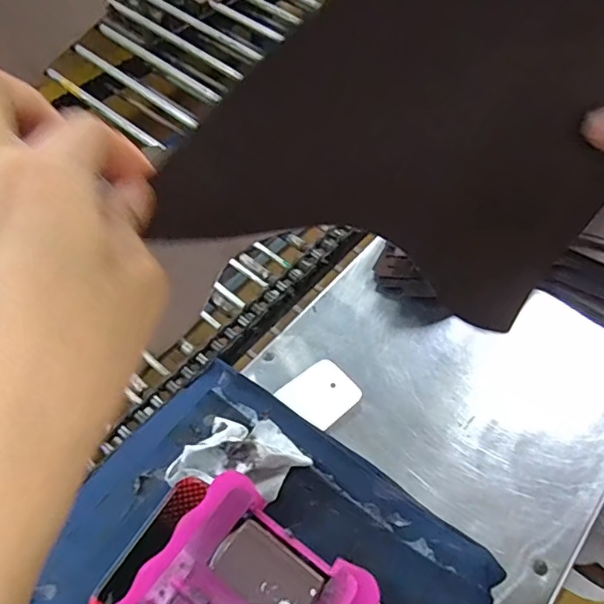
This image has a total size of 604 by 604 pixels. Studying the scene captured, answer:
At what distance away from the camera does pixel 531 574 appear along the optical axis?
40.4 cm

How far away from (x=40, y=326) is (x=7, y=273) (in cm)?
1.6

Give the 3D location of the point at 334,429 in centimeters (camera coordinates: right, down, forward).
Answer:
(2.7, 10.9, 45.4)

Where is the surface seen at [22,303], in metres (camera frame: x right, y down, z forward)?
(-0.070, 0.001, 0.131)

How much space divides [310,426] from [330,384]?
0.044m

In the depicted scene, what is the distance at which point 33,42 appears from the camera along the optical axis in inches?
31.15

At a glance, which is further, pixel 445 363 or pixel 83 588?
pixel 445 363

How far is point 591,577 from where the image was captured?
3.100ft

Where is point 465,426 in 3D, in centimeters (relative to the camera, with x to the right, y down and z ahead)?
(14.1, 10.8, 46.2)

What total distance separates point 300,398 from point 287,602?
0.208 metres

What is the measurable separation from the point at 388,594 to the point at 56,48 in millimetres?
830

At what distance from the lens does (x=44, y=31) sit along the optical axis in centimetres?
79.7

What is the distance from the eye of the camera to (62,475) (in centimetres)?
13.0

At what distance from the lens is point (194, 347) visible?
1.675 feet

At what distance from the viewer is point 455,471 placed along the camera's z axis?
443 millimetres

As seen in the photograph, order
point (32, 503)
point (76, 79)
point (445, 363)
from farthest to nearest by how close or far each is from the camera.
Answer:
1. point (76, 79)
2. point (445, 363)
3. point (32, 503)

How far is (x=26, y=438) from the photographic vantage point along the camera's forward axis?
0.125 m

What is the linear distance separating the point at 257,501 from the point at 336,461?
15.2 cm

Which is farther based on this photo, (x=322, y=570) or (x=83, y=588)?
(x=83, y=588)

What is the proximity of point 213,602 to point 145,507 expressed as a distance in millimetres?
163

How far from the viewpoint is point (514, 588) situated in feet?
1.310

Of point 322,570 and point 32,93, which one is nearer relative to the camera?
point 32,93

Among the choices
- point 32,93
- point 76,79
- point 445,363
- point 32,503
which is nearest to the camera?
point 32,503
